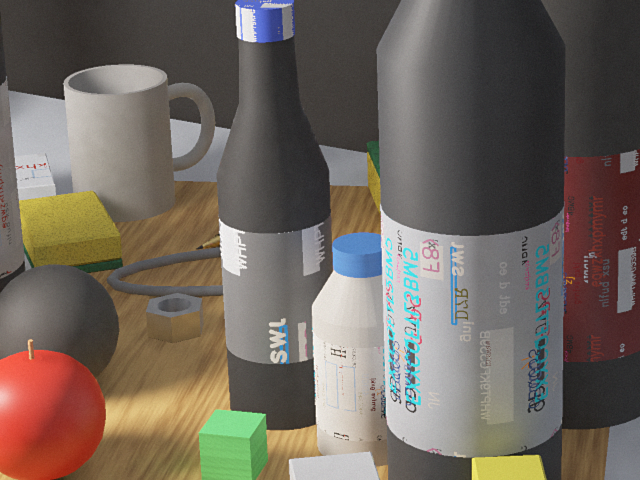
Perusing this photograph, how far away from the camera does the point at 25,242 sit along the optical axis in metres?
1.331

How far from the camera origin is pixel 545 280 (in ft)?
3.124

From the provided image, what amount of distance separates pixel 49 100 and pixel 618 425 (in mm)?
724

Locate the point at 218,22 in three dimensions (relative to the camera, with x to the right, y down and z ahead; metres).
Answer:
(-0.088, -0.188, 1.738)

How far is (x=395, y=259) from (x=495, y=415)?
8.9 cm

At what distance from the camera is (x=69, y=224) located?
1323mm

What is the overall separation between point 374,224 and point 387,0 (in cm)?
32.2

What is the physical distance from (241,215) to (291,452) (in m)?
0.129

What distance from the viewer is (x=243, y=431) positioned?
1033mm

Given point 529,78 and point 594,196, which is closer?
point 529,78

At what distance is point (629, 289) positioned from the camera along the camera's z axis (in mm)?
1058

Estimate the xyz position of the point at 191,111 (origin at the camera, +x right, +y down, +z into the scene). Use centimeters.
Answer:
(-11.4, -11.4, 178.8)

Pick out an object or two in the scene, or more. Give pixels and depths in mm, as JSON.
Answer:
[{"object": "bottle", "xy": [351, 351], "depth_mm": 1027}, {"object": "sponge", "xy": [70, 232], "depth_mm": 1310}]

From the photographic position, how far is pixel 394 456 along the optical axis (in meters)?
1.003

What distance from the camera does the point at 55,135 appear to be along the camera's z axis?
1.575m

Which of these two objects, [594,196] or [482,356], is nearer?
[482,356]

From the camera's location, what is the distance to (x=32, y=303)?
110.8 centimetres

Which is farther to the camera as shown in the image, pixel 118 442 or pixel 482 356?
pixel 118 442
